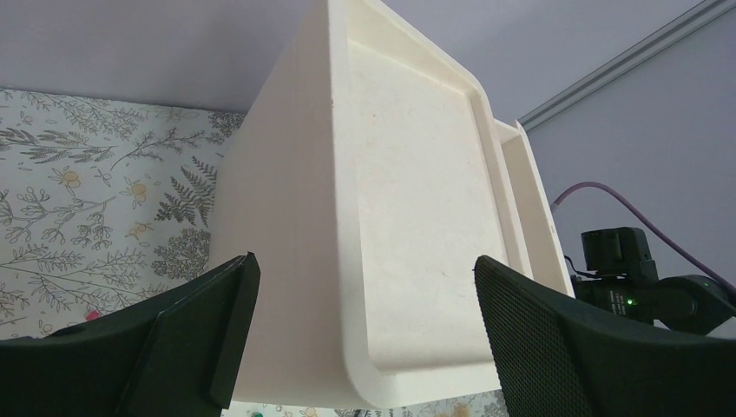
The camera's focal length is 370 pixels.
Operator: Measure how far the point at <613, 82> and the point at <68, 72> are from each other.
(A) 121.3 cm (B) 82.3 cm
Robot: B
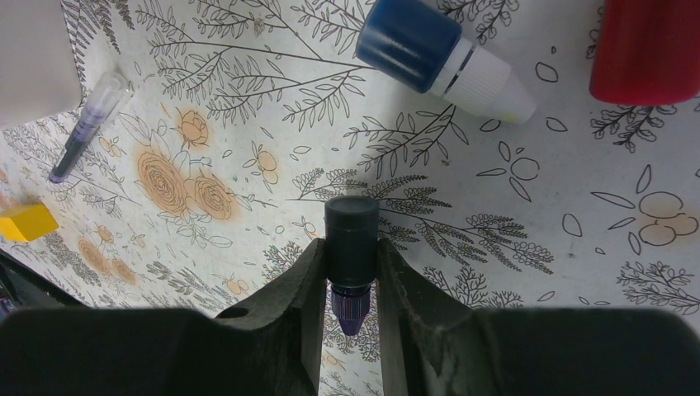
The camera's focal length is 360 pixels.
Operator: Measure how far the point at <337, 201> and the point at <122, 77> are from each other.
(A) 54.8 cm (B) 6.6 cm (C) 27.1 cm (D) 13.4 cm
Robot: D
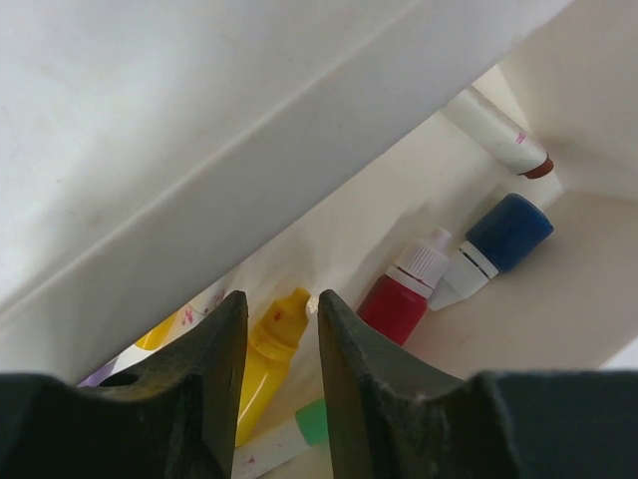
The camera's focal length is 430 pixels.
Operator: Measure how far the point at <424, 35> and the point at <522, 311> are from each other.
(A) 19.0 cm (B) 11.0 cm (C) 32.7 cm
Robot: B
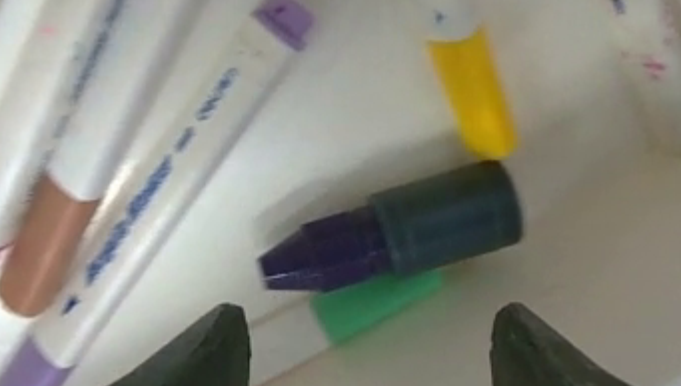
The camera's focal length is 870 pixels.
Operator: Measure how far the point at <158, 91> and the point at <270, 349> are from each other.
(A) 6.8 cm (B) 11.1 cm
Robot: A
